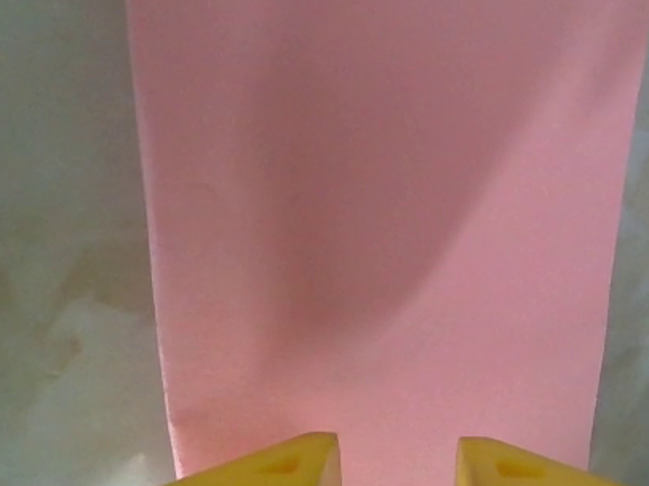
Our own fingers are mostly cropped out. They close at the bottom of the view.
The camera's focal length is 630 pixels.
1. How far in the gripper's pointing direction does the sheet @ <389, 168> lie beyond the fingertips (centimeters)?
About 4.1 cm.
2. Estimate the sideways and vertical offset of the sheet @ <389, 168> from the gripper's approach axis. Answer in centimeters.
Left by 0.2 cm, up by 3.2 cm.
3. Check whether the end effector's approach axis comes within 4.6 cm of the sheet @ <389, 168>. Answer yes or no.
Yes.
